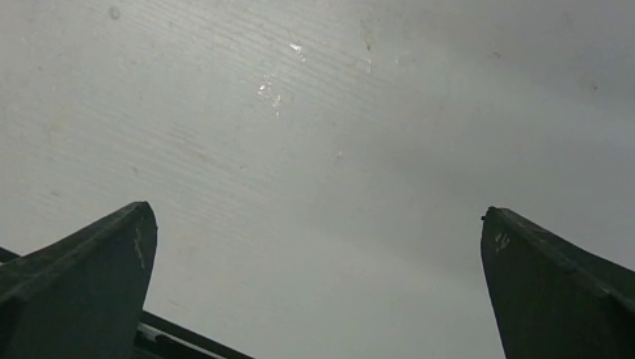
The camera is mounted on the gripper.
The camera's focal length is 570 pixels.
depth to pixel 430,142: 0.280 metres
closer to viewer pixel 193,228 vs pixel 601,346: pixel 601,346
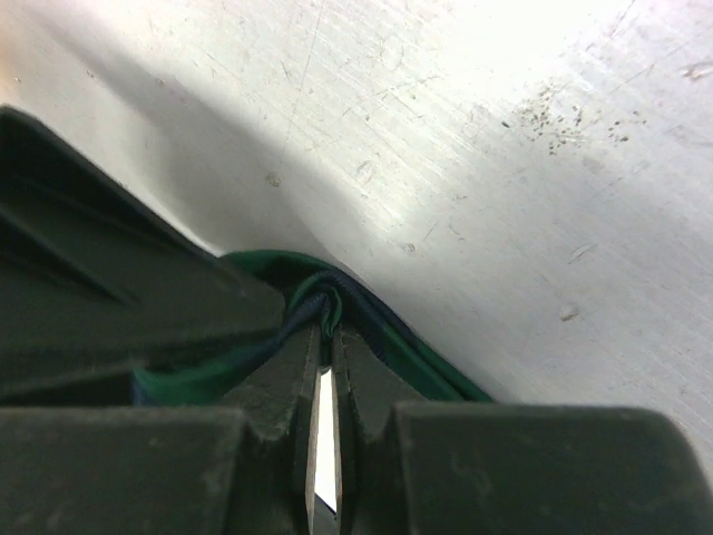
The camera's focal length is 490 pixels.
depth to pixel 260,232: 0.152 metres
